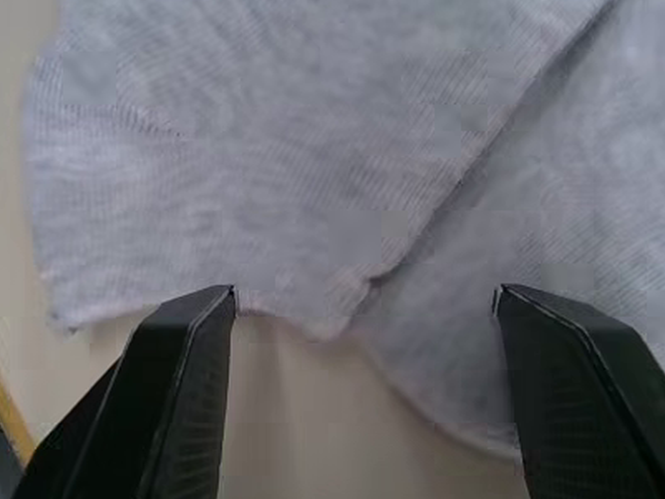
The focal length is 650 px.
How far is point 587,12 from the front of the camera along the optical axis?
97mm

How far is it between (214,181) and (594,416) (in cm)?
7.4

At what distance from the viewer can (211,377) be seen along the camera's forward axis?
0.261 feet

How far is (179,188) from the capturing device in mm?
116

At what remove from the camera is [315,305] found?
4.00 inches

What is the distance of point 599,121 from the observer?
92 mm

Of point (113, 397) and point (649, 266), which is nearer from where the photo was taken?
point (113, 397)

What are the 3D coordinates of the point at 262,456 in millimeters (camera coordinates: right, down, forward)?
(-12, 36, 112)

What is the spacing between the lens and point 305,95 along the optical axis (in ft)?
0.358

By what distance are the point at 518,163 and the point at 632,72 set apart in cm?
2.2

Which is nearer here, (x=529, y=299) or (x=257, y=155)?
(x=529, y=299)

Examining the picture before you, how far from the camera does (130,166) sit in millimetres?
121

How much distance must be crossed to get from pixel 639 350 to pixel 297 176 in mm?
59

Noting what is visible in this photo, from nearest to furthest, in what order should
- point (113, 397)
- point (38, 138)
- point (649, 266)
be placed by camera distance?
point (113, 397) < point (649, 266) < point (38, 138)

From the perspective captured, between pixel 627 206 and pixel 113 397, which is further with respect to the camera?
pixel 627 206

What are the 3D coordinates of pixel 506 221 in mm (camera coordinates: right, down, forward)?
(25, -4, 93)

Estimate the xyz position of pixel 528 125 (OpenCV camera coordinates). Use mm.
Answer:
(29, -18, 97)

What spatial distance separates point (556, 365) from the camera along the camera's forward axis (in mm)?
75

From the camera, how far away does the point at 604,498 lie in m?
0.062

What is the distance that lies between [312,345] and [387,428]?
21mm

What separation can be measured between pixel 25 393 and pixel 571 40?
0.124 m

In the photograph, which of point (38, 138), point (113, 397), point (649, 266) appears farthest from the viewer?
point (38, 138)
